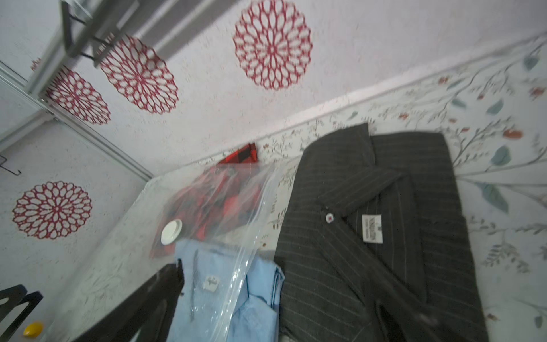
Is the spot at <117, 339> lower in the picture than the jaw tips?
yes
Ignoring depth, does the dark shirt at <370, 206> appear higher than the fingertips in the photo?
yes
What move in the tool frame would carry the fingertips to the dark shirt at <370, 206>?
131 mm to the right / 70 mm down / 146 mm forward
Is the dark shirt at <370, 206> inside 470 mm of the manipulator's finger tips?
yes
